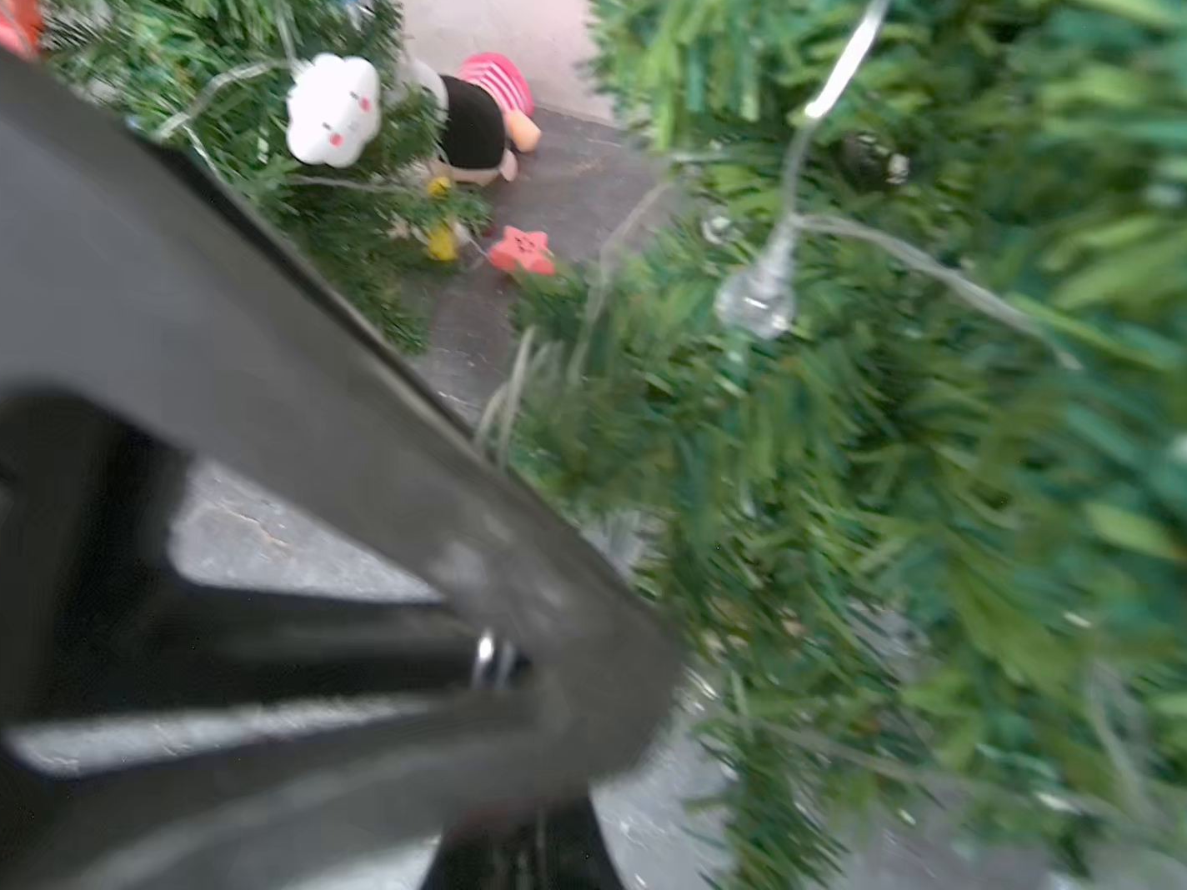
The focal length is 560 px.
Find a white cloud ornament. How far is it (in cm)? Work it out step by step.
Location: (331, 110)
Endpoints: (287, 110), (381, 110)
Size in pixels = 381 - 287 = 94 px
Real size ~ 4.3 cm
Depth = focal length * real size / size in pixels = 560 * 4.3 / 94 = 25.6 cm
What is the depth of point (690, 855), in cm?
27.6
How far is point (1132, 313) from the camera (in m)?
0.06
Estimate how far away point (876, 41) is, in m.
0.09
